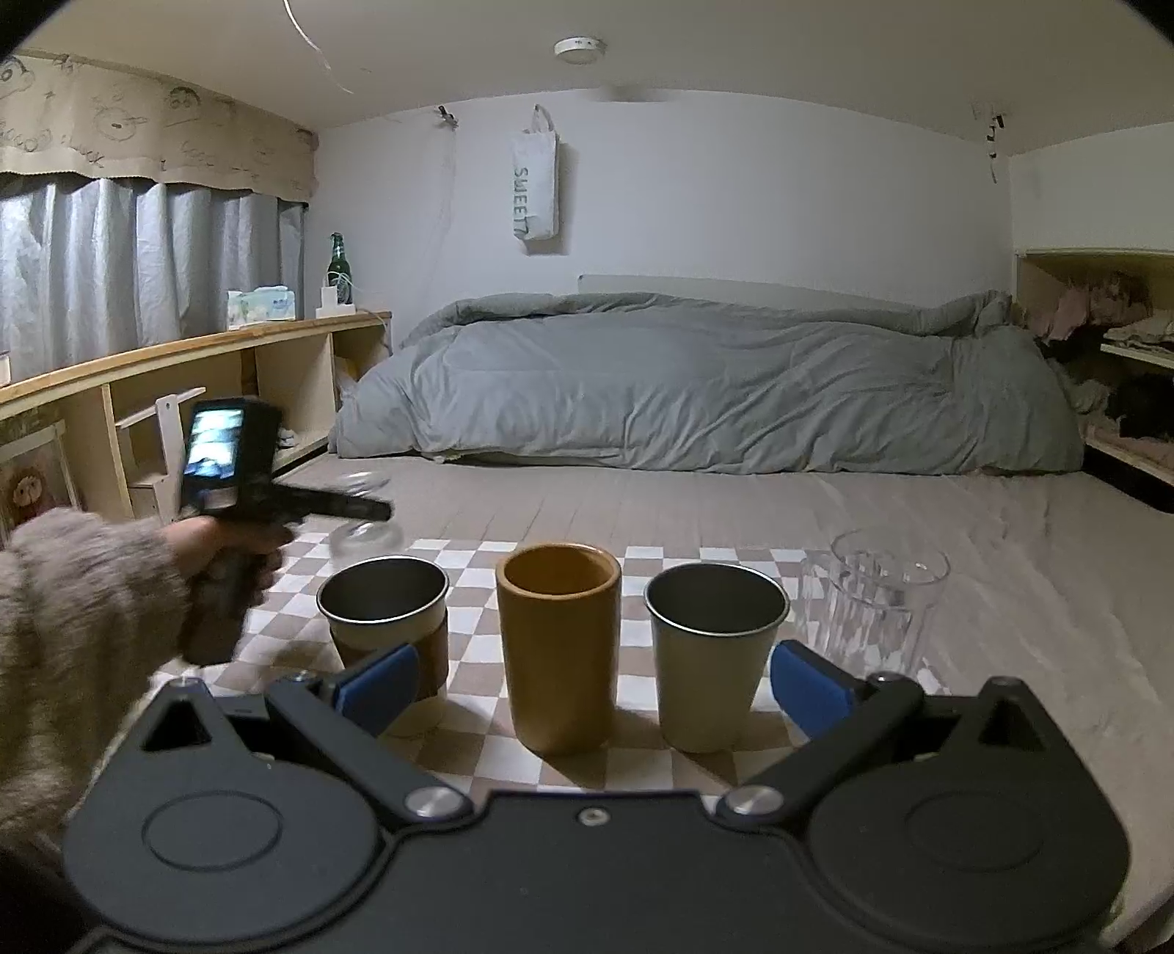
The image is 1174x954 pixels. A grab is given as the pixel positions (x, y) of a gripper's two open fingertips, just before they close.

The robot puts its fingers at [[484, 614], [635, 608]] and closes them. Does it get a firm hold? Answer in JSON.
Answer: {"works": true}

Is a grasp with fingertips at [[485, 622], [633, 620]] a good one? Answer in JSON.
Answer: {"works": true}

